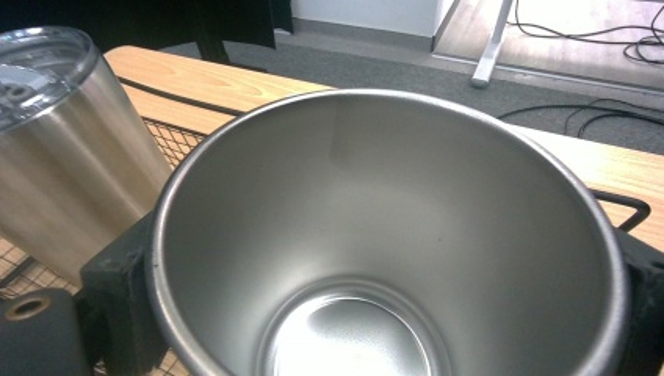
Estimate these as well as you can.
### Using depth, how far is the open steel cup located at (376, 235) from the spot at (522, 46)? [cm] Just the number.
198

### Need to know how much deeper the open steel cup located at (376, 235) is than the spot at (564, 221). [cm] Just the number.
5

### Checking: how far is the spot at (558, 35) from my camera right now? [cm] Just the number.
174

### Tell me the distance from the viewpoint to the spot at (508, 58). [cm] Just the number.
164

